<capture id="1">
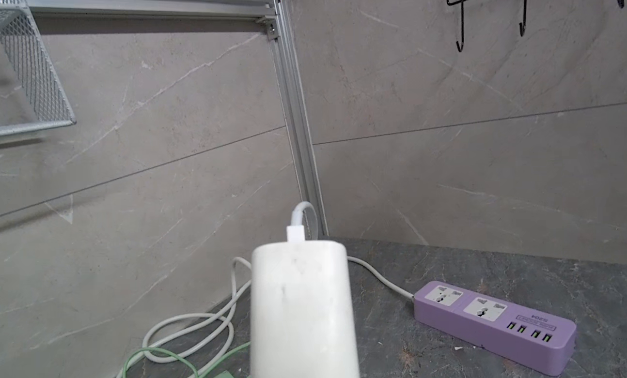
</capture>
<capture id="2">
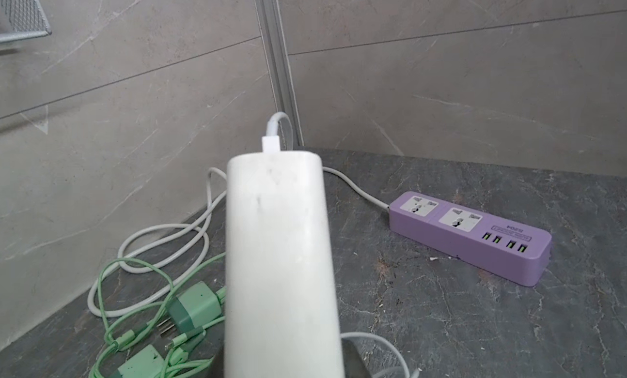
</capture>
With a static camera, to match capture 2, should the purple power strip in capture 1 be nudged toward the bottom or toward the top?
toward the top

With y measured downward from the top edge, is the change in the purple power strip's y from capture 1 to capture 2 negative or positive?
negative

